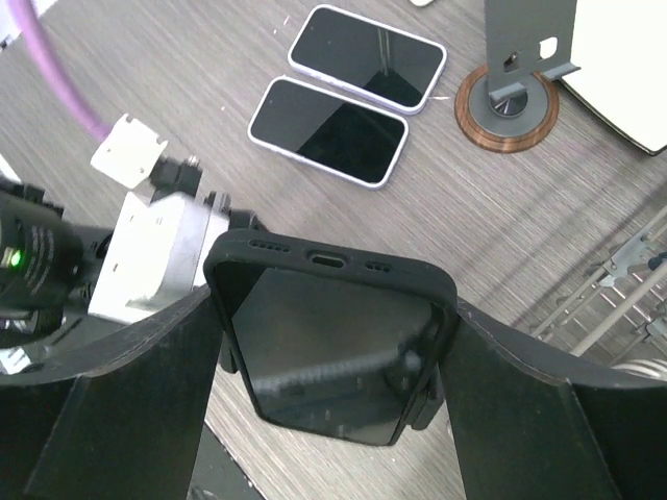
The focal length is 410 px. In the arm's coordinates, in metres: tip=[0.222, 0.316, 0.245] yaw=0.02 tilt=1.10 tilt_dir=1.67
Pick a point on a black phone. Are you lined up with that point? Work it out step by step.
Black phone: at (339, 330)
Spot straight below the gripper: (327, 298)
Offset right in the picture ≈ 0.008 m
Offset up in the picture ≈ -0.011 m
Picture right, in the arm's axes = (cos(yaw), sin(yaw)) = (cos(0.02), sin(0.02)) = (1.000, 0.020)
Picture up, in the arm's axes = (-sin(yaw), cos(yaw)) = (-0.020, 1.000)
Move = offset right × picture right + offset up × picture up = 0.008 × (1.000, 0.020) + (-0.011) × (-0.020, 1.000) = (0.008, -0.011) m
New position = tip + move = (0.222, 0.316) + (0.008, -0.011) = (0.230, 0.305) m
Distance to move = √(0.008² + (-0.011)²) = 0.014 m
Lined up (within 0.02 m)? 0.014 < 0.02, so yes
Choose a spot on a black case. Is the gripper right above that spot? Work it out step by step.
Black case: at (248, 247)
Spot straight below the gripper: (327, 298)
Offset right in the picture ≈ -0.015 m
Offset up in the picture ≈ 0.010 m
Picture right, in the arm's axes = (cos(yaw), sin(yaw)) = (cos(0.02), sin(0.02)) = (1.000, 0.020)
Picture up, in the arm's axes = (-sin(yaw), cos(yaw)) = (-0.020, 1.000)
Move = offset right × picture right + offset up × picture up = -0.015 × (1.000, 0.020) + 0.010 × (-0.020, 1.000) = (-0.015, 0.010) m
New position = tip + move = (0.222, 0.316) + (-0.015, 0.010) = (0.207, 0.326) m
Distance to move = √((-0.015)² + 0.010²) = 0.018 m
Lined up (within 0.02 m)? 0.018 < 0.02, so yes
